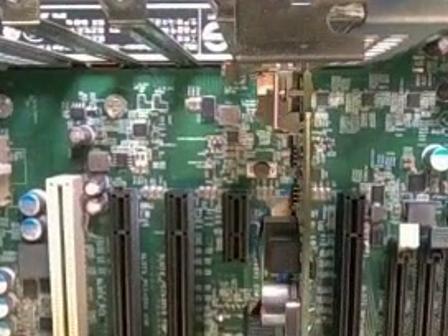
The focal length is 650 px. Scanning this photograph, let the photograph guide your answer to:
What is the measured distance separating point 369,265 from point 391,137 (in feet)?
0.153

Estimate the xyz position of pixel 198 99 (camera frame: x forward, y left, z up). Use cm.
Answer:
(23.4, 0.9, 2.4)

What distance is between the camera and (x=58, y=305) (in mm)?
229

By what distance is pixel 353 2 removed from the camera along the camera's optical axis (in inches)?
4.78

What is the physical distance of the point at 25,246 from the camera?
235 millimetres

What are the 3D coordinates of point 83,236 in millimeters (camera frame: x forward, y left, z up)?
(235, 51, -25)

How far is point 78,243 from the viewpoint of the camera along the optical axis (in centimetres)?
23.1

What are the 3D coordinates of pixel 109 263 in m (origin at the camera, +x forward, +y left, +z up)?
(0.238, 0.042, -0.035)

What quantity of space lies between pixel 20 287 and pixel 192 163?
0.263 feet

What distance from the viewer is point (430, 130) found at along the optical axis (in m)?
0.230

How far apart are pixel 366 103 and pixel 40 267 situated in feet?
0.432

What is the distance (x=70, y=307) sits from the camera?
0.229m

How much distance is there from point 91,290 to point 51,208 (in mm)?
36

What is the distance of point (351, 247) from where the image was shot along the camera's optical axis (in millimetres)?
226

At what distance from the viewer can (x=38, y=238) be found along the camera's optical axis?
233 mm

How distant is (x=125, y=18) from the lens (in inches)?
4.93
